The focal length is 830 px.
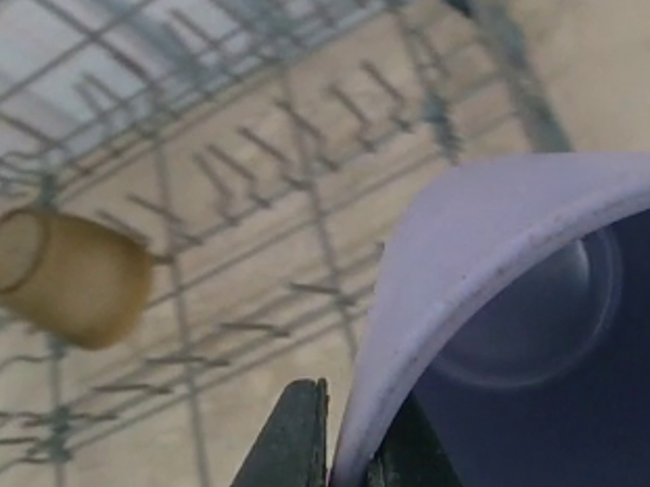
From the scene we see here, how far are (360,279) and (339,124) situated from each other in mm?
115

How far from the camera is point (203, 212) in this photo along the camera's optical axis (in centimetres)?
59.1

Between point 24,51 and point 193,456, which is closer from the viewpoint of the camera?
point 193,456

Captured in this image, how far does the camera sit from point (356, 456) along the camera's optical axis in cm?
8.2

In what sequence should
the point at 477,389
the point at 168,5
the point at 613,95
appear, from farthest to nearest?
the point at 168,5 > the point at 613,95 > the point at 477,389

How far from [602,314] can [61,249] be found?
338 mm

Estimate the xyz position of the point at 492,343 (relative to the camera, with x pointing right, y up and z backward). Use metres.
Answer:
(0.040, -0.023, -0.198)

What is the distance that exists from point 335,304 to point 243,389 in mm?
81

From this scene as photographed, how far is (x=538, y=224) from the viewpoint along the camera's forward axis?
7.6cm

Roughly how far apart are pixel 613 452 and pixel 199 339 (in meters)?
0.406

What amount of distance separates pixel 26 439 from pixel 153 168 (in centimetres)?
20.9

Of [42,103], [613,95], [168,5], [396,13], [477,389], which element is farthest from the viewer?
[42,103]

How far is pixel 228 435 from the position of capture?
0.516 meters

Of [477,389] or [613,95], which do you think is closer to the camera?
[477,389]

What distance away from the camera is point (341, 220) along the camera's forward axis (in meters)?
0.524

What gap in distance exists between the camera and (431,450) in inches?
3.18

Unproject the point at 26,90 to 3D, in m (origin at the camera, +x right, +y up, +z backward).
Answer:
(-0.243, 0.125, -0.663)

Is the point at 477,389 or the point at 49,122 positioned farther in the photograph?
the point at 49,122

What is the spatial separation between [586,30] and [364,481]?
0.448 m

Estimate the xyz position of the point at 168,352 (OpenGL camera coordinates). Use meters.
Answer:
(-0.105, -0.071, -0.565)

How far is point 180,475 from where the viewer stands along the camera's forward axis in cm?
52.8

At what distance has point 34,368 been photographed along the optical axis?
0.625 metres

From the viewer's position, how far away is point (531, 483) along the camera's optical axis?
6.51 inches
